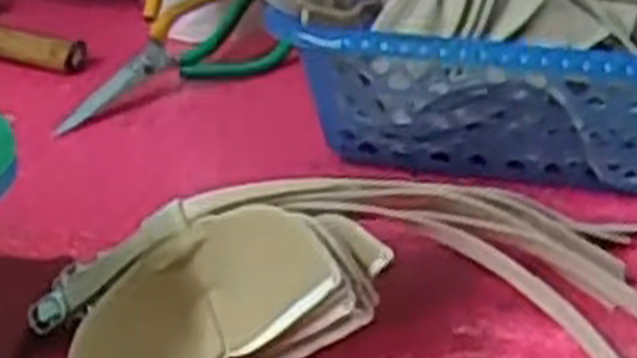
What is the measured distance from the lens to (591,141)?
0.615m

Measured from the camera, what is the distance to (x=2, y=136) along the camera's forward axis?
1.515 feet

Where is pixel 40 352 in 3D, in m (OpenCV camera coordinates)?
(-0.124, 0.078, 0.535)

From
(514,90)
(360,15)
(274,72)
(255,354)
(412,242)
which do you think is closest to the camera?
(255,354)

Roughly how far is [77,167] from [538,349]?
326mm

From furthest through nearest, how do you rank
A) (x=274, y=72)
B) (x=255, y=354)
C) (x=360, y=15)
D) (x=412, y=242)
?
(x=274, y=72), (x=360, y=15), (x=412, y=242), (x=255, y=354)

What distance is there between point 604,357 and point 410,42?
18.8 centimetres

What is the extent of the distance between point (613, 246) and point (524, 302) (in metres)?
0.071

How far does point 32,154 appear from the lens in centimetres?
70.5

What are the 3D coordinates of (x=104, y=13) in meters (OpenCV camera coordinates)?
(-0.163, -0.127, 0.904)

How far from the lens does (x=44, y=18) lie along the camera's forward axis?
92.7 centimetres

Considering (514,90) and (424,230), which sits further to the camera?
(514,90)

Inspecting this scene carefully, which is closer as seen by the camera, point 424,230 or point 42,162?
point 424,230

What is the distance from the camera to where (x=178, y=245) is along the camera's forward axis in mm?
515

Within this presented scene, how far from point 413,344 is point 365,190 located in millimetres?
72

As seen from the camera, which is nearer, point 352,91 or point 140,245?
point 140,245

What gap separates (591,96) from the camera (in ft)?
1.926

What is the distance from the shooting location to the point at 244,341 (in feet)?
1.576

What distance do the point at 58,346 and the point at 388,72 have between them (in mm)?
215

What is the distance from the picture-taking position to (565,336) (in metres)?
0.525

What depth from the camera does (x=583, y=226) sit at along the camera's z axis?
589 mm

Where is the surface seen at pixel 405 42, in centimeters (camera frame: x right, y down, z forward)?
(4.4, -6.9, 59.1)

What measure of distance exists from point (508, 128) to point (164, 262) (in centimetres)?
21.1
